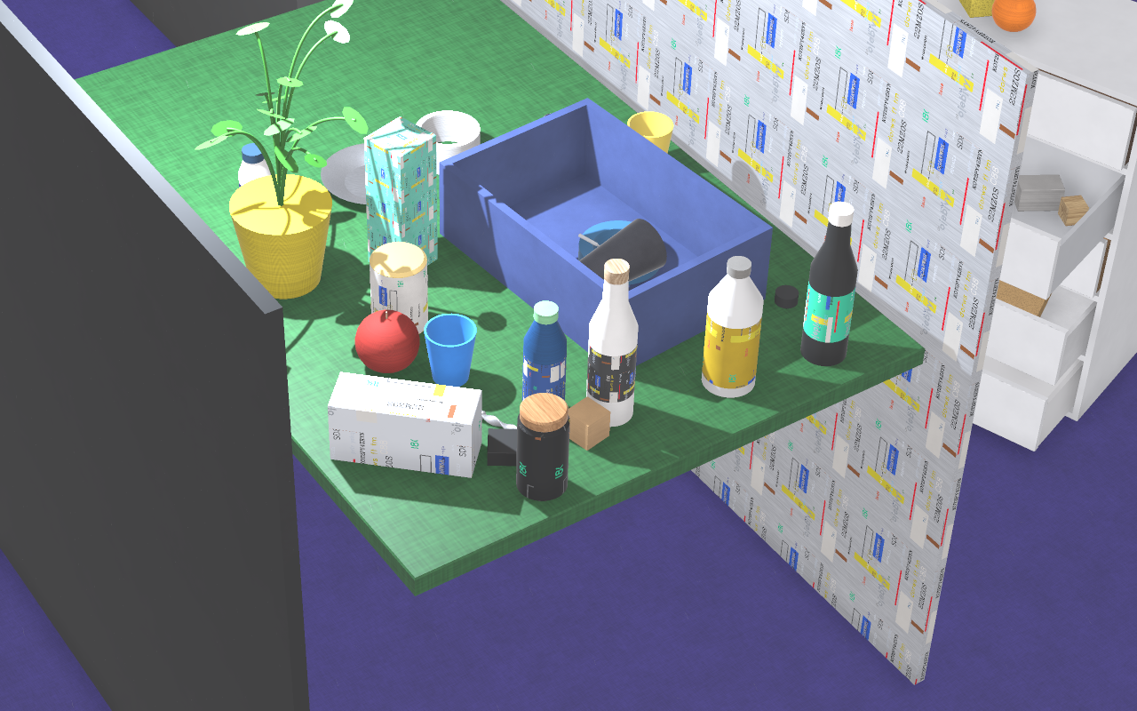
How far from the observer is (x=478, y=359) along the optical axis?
2.966 metres

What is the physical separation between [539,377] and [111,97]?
3.150ft

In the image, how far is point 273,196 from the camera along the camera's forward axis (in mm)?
3020

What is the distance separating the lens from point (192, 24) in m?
4.671

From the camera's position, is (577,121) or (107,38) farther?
(107,38)

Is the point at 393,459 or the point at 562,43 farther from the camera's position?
the point at 562,43

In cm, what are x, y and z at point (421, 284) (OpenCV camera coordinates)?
(-18.9, -9.1, 294.9)

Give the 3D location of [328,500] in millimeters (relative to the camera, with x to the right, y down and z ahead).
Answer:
(-394, 238, 3766)

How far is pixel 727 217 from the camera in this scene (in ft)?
10.004

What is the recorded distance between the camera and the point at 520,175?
3.196 metres

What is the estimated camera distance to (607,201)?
323.4 centimetres

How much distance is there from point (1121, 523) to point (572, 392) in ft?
4.149

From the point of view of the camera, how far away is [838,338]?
2947 millimetres

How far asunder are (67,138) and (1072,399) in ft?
6.557

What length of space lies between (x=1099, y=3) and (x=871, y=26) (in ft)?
2.993

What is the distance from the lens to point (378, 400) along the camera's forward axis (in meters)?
2.766

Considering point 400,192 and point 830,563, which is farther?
point 830,563
